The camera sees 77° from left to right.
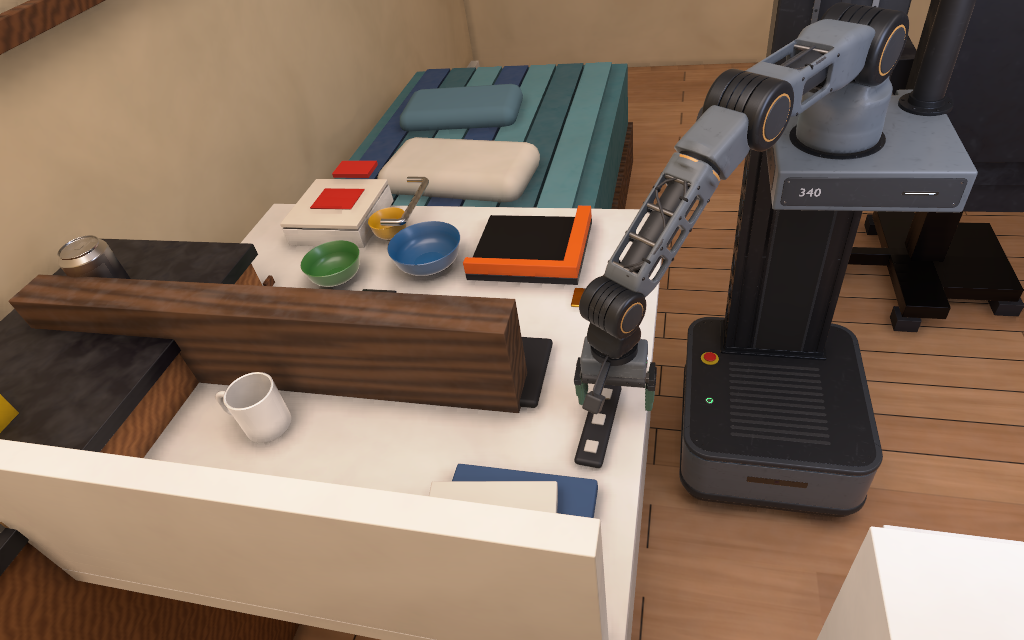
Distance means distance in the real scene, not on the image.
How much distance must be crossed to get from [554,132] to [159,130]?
1.230 m

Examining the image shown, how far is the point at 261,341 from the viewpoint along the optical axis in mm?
1123

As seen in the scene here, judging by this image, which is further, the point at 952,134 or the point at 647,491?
the point at 647,491

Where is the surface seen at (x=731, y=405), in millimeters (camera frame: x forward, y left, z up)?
(1682, -569, -221)

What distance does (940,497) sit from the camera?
169.3 centimetres

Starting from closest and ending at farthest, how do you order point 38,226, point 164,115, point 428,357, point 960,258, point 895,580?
point 895,580 < point 428,357 < point 38,226 < point 164,115 < point 960,258

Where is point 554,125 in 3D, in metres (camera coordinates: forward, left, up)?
(2.319, -0.152, 0.695)

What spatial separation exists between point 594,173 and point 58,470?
5.530 ft

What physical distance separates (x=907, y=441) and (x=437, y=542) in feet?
5.502

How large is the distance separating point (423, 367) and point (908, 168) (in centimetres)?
86.8

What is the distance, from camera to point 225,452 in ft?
3.683

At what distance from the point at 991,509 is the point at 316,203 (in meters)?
1.859

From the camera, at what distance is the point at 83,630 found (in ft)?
3.408

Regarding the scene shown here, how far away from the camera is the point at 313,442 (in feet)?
3.654

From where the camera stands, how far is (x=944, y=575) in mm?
641

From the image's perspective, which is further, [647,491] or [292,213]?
[647,491]

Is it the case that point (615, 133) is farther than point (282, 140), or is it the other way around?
point (615, 133)

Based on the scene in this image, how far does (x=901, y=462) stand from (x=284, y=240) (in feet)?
5.704

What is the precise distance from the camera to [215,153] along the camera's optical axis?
1908 mm

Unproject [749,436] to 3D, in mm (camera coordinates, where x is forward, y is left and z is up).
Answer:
(1607, -588, -288)

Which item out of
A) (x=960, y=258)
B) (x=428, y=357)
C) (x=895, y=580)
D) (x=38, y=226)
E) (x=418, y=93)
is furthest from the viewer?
(x=418, y=93)

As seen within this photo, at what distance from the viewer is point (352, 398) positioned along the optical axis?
46.35 inches

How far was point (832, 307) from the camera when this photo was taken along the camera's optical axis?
164.2 centimetres
